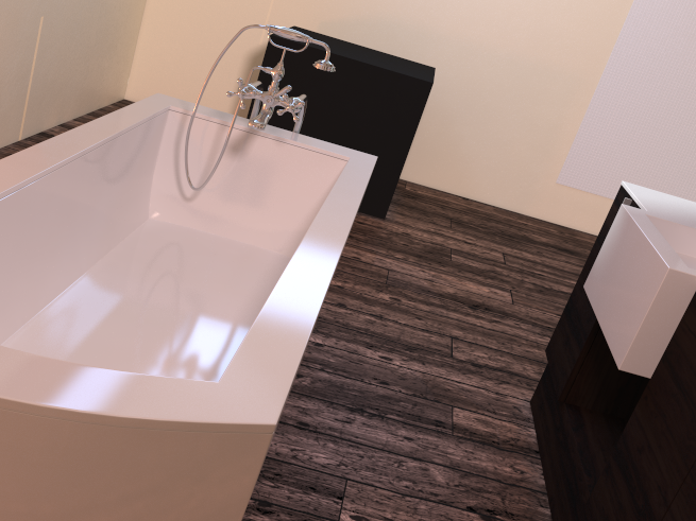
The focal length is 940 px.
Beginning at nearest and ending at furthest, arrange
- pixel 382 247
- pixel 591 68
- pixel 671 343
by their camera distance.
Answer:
pixel 671 343, pixel 382 247, pixel 591 68

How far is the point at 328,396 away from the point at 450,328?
3.23ft

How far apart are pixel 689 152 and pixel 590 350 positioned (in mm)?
3562

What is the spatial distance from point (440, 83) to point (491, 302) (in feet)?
7.01

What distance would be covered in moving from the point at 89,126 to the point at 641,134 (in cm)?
418

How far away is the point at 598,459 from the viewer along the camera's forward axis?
258 cm

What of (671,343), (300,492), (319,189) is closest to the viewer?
(671,343)

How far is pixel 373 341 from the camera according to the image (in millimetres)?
3490

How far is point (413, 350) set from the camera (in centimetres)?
350

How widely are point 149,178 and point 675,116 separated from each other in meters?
3.87

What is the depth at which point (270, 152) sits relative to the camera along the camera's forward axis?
3.21 metres

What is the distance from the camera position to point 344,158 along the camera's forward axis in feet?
10.5

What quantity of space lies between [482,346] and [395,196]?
6.89ft

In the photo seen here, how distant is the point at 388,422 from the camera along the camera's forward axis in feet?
9.56

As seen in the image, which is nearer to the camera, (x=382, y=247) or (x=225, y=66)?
(x=382, y=247)

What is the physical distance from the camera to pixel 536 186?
611 centimetres

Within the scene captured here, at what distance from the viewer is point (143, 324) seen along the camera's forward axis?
7.96ft

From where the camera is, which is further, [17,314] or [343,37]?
[343,37]

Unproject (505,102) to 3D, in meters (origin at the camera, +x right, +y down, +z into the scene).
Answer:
(1.00, -1.00, 5.95)

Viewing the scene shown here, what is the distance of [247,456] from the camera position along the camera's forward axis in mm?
1388

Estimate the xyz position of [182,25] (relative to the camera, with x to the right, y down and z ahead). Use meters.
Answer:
(-1.03, -1.46, 6.01)

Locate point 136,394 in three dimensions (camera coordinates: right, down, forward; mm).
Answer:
(-298, 189, 1341)

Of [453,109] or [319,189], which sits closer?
[319,189]
